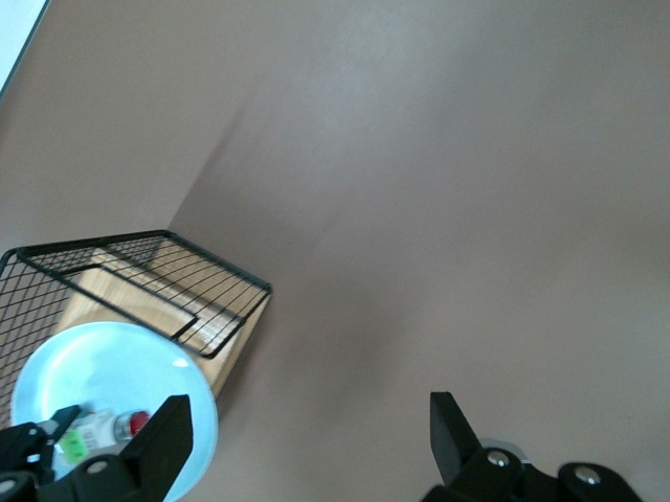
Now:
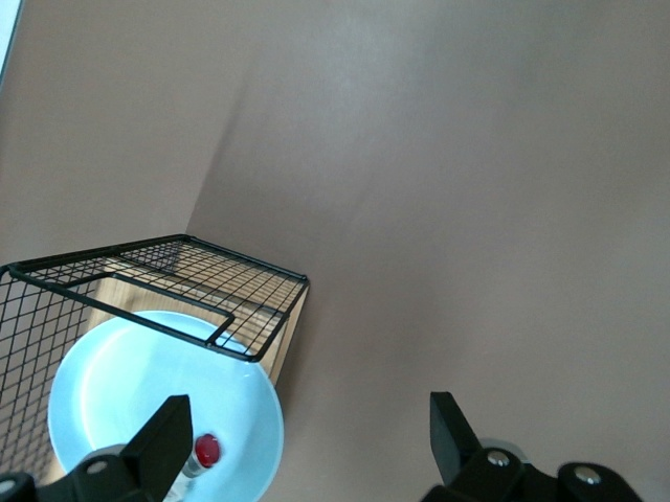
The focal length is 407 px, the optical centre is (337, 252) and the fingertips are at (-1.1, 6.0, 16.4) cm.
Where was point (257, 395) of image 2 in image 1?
[199, 395]
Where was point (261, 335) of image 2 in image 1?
[218, 336]
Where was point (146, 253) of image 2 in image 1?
[129, 246]
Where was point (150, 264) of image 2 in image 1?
[132, 258]
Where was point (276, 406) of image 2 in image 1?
[213, 405]
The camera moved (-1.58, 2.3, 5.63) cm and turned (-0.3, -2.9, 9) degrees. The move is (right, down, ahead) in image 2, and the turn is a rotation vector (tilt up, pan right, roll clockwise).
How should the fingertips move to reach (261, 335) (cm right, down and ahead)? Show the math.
Match in image 1: (218, 336)
Lens distortion: small, but there's too little parallax to triangulate reliably
Depth ≈ 27.4 cm
Right of the camera = (x - centre x) × depth / focal length = (261 - 337) × 27.4 / 407 = -5.1 cm
Down from the camera = (y - centre y) × depth / focal length = (335 - 252) × 27.4 / 407 = 5.6 cm
Offset = (right, down, depth) - fingertips = (-5.1, 5.6, 27.4) - (-1.1, 6.0, 16.4) = (-4.0, -0.4, 11.0) cm
Would the fingertips close on that exact spot? no
